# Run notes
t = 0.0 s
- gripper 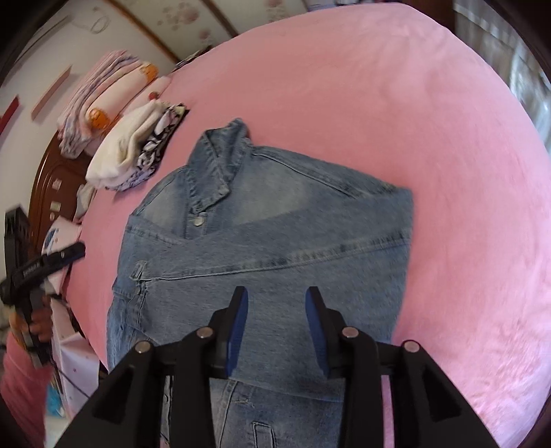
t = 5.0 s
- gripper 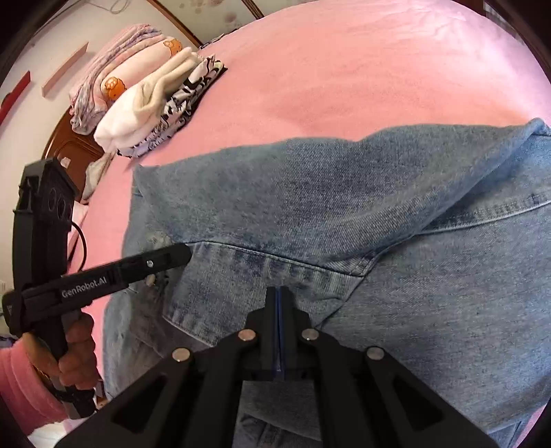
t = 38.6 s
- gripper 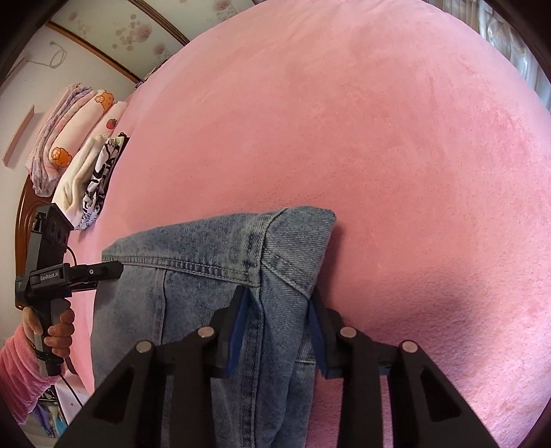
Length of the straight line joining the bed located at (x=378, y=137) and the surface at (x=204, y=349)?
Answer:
Just about 0.175 m.
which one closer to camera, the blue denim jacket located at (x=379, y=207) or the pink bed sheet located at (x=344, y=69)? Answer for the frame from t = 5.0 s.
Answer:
The blue denim jacket is closer.
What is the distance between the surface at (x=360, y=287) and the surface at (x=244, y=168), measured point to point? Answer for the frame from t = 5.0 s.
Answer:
Best guess: 0.127 m.
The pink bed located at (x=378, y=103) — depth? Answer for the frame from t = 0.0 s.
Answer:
0.247 m.
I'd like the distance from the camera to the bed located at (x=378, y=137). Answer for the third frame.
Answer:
It's 0.137 m away.
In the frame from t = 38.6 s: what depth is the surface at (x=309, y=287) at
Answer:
About 0.109 m.
